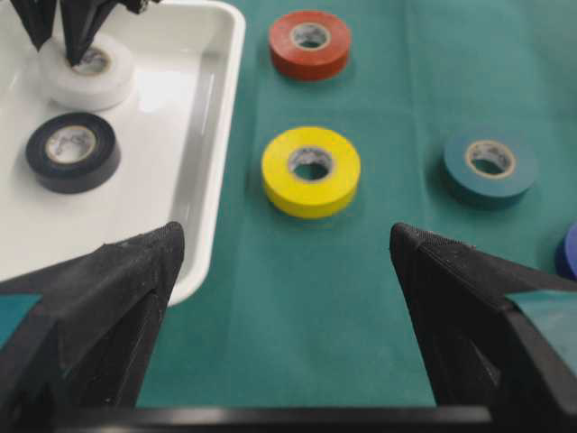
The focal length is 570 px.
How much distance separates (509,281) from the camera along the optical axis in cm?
11.0

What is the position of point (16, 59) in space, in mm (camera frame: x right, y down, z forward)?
(-239, -138, 519)

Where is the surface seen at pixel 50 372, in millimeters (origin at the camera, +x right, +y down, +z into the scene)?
(-36, 25, 89)

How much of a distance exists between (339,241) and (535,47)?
29.3 cm

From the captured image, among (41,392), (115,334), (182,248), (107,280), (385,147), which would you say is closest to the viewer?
(41,392)

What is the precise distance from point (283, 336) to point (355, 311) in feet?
0.172

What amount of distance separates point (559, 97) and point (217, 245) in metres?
0.330

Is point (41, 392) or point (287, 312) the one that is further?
point (287, 312)

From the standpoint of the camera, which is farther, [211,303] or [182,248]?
[211,303]

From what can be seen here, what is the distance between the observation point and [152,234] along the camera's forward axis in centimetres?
14.6

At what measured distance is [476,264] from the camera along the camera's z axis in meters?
0.122

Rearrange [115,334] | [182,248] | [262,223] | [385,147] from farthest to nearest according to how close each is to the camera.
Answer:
[385,147]
[262,223]
[182,248]
[115,334]

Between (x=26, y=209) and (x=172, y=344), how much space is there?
0.526 ft

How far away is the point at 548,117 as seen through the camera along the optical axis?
0.492 m

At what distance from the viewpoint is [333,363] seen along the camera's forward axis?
37.1 centimetres

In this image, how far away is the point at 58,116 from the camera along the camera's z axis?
0.456m

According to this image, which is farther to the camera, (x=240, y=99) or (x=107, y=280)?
(x=240, y=99)

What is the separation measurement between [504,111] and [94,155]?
34.3 cm

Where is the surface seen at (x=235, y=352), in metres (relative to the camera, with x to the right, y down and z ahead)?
(-0.029, 0.092, 0.375)

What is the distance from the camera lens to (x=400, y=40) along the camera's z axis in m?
0.546

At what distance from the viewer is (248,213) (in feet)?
1.427

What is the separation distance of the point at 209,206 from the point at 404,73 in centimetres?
23.9

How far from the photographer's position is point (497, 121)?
1.603ft
